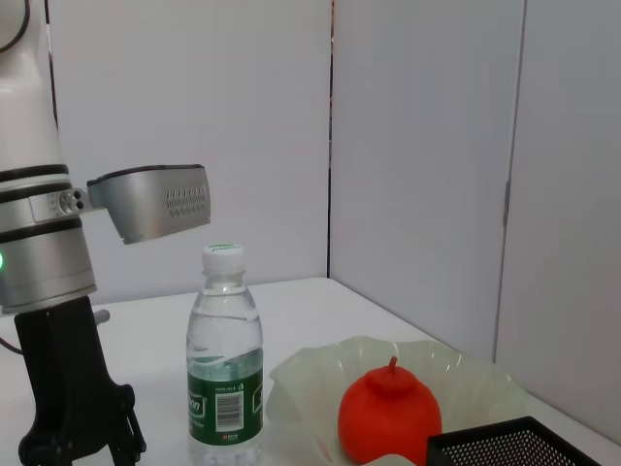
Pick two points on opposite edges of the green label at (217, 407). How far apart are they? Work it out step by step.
True span ≈ 5.6 cm
Opposite edges: (188, 409), (262, 406)
Span in pixels = sqrt((262 - 188)^2 + (409 - 406)^2) = 74 px
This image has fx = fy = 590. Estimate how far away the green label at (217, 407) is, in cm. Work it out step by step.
Depth = focal length * true span / span in pixels = 590 * 5.6 / 74 = 44.6 cm
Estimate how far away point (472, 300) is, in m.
0.672
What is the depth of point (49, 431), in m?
0.357
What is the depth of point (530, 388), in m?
0.605
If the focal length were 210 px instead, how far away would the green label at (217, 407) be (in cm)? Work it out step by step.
Depth = focal length * true span / span in pixels = 210 * 5.6 / 74 = 15.9 cm
